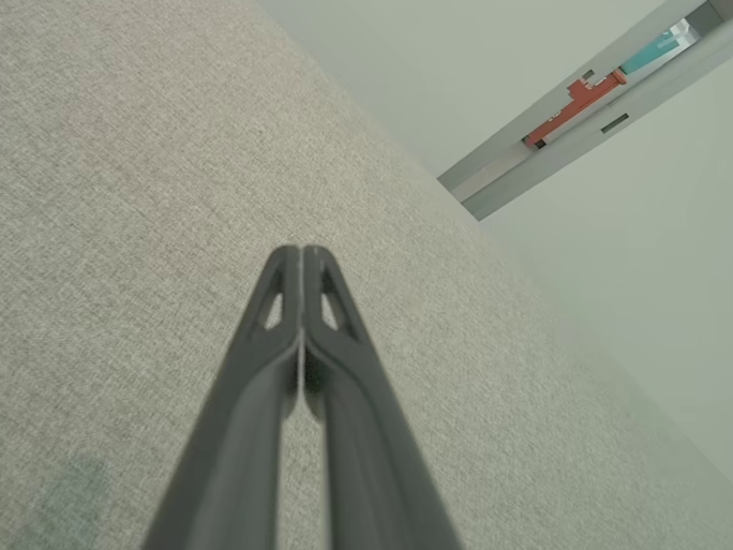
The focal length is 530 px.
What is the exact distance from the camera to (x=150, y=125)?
22.6 centimetres

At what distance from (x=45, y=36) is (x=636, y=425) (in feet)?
1.612

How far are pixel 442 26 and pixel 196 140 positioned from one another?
0.502m

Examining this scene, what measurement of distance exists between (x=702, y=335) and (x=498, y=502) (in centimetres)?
77.1

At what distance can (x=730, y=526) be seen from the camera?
49.9 cm

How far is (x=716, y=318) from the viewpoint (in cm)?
87.3

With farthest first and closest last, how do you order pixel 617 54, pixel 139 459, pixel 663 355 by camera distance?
pixel 663 355, pixel 617 54, pixel 139 459

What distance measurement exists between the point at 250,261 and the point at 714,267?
0.802 m

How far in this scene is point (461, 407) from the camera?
0.953 feet

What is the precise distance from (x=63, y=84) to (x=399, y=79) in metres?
0.555

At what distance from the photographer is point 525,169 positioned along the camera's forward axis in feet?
2.515

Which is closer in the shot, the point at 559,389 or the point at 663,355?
the point at 559,389

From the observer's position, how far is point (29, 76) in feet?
0.624

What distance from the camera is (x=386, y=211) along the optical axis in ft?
1.135

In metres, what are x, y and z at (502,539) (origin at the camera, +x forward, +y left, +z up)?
(0.263, -0.062, -0.122)

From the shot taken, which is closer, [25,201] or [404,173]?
[25,201]

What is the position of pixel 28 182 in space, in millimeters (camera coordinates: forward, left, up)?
(170, 120, 32)

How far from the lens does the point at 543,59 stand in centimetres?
66.3

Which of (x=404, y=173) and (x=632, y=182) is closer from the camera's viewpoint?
(x=404, y=173)

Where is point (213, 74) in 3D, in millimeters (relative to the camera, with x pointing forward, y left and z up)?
(287, 87, 116)

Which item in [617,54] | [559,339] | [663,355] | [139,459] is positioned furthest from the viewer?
[663,355]

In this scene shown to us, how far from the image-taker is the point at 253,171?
0.264m

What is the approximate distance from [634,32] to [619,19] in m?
0.023
